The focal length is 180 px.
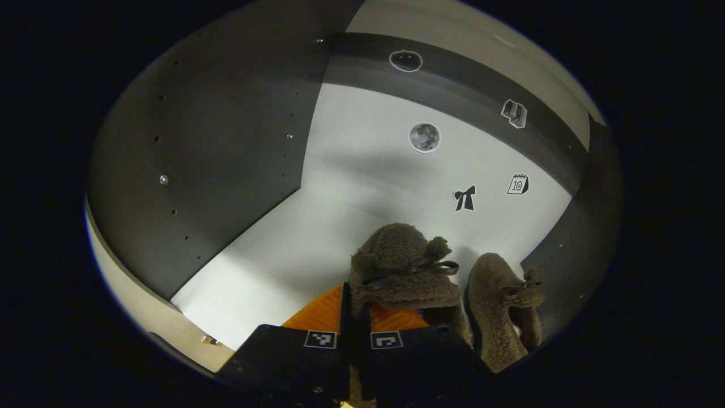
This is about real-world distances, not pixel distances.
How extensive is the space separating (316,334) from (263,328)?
2.6 centimetres

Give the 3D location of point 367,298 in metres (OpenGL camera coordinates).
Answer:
(0.004, -0.068, -0.103)

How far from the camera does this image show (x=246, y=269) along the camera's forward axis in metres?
0.171

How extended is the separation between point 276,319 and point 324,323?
0.339 feet

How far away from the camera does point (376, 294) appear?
10.1 centimetres

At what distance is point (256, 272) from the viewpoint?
175mm

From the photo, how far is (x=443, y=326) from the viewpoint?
0.203ft

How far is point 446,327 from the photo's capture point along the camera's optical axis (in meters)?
0.061

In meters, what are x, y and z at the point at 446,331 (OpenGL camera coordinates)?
(0.040, -0.067, -0.058)

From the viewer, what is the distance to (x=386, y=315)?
8.9cm

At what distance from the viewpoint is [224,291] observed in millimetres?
133

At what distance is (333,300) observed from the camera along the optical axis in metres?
0.114

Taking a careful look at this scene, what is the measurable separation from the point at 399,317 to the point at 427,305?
0.066ft

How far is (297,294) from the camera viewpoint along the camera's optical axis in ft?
0.568

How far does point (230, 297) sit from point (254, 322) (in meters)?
0.041

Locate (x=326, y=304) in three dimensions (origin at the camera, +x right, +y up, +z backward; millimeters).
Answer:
(-24, -78, -106)
